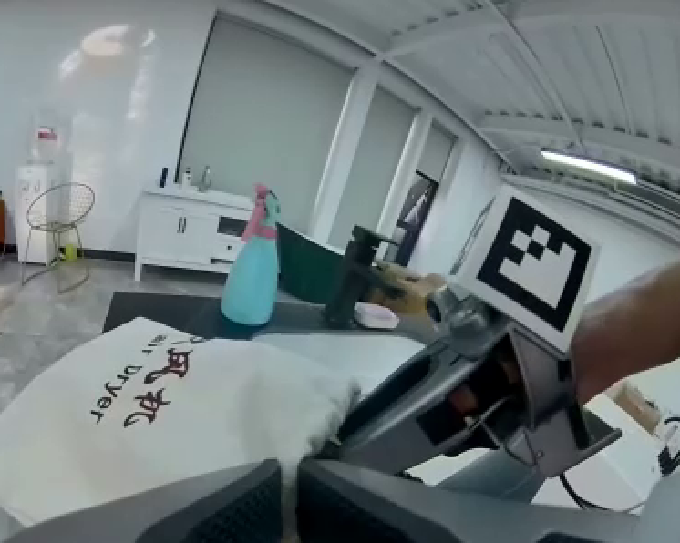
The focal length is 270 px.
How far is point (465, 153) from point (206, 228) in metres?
3.714

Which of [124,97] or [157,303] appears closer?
[157,303]

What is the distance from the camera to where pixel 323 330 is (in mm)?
471

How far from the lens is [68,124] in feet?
5.103

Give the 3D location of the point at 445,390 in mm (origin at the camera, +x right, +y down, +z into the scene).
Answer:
(58, 60, 136)

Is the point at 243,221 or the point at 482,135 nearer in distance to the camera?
the point at 243,221

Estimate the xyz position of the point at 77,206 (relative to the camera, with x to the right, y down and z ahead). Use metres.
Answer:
(-2.251, -0.711, 1.788)

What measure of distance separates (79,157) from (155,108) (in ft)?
2.585

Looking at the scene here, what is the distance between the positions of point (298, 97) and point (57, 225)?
258.9 cm

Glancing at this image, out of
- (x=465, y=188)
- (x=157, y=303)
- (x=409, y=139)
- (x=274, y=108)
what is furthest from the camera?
(x=465, y=188)

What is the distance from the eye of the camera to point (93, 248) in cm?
196.0

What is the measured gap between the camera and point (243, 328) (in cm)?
37.2

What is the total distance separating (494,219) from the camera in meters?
0.142

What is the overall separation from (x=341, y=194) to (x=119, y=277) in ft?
7.991

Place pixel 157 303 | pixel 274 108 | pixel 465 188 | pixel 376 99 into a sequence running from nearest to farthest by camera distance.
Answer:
pixel 157 303 → pixel 274 108 → pixel 376 99 → pixel 465 188

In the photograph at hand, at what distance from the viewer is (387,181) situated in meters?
3.632

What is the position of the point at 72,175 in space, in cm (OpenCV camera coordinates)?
(-221.6, -97.5, 169.3)

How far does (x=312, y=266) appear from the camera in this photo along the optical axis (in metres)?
2.584

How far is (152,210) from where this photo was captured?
181.2 centimetres

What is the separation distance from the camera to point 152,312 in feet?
1.056

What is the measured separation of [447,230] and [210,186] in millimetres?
3380

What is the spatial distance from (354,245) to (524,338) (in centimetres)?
38.3

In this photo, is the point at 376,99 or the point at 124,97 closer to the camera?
the point at 124,97
